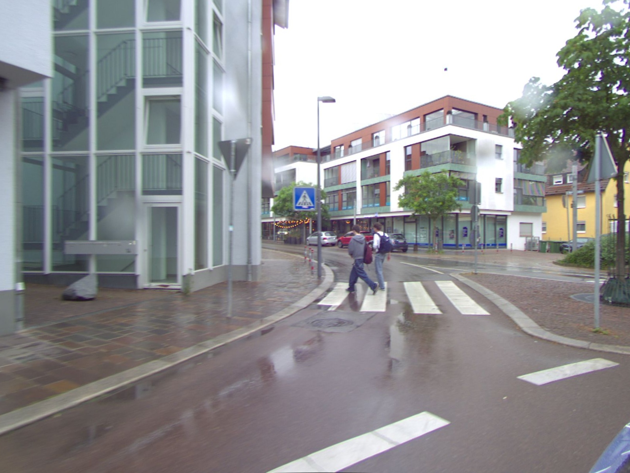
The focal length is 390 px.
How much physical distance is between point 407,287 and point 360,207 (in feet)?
104

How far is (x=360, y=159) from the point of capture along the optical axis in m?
42.1

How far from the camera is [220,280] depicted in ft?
38.8

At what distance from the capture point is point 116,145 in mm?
11275

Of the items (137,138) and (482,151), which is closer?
(137,138)

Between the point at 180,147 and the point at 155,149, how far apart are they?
26.0 inches

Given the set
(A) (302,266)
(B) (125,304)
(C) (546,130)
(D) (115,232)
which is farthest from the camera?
(A) (302,266)

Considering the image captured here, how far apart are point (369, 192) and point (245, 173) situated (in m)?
31.6

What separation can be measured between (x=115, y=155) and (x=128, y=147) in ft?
1.55

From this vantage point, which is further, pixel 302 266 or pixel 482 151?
pixel 482 151

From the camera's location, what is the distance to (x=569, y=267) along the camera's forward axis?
16.1m

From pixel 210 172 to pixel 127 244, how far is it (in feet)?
9.40

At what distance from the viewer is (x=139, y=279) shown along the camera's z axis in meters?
9.89

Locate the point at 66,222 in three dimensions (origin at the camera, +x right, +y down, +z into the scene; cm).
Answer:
(-793, -44, 1269)

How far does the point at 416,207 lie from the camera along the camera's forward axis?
28.6 metres

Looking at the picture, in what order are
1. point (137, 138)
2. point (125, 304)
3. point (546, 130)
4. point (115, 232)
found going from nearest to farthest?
point (125, 304) < point (546, 130) < point (137, 138) < point (115, 232)

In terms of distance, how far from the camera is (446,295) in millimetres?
9504

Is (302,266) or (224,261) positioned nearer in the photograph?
(224,261)

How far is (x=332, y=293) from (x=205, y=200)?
4390mm

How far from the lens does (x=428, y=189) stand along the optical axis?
96.8 ft

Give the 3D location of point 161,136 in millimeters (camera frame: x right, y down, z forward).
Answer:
(-4360, -2728, 11210)

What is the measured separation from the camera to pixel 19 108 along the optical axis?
586 cm

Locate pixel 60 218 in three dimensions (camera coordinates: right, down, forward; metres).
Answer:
(-8.11, -0.54, 12.64)
